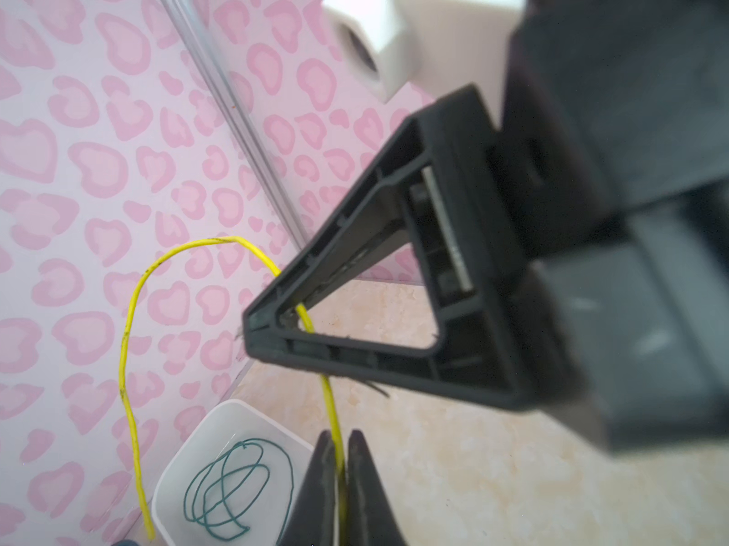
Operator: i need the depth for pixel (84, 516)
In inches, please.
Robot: 16.0 inches.
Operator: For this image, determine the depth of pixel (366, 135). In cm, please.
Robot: 51.9 centimeters.
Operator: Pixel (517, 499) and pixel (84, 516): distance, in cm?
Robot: 57.6 centimeters.
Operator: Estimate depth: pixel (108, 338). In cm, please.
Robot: 42.5 centimeters.
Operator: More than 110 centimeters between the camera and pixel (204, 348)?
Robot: No.
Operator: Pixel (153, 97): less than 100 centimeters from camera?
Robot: Yes.
